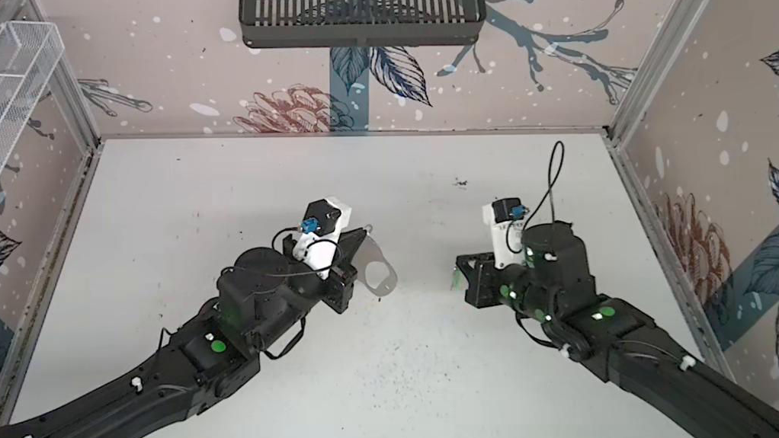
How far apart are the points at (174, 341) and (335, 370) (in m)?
0.394
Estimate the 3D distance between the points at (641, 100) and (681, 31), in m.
0.182
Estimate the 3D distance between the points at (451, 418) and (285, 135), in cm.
71.2
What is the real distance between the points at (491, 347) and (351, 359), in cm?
23.2
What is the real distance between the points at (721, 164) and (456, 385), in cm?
58.3
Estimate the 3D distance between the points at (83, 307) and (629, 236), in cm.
104.3
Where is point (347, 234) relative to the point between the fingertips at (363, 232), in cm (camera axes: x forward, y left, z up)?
-2.8, 2.3, 0.0
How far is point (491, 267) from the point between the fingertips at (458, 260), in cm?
10.6
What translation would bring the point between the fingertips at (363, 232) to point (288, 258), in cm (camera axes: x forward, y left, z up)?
-3.3, 9.8, -3.0
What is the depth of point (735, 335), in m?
0.917
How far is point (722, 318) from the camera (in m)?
0.952
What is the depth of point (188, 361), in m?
0.560
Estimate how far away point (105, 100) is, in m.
1.234
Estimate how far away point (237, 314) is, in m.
0.556
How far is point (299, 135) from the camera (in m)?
1.300
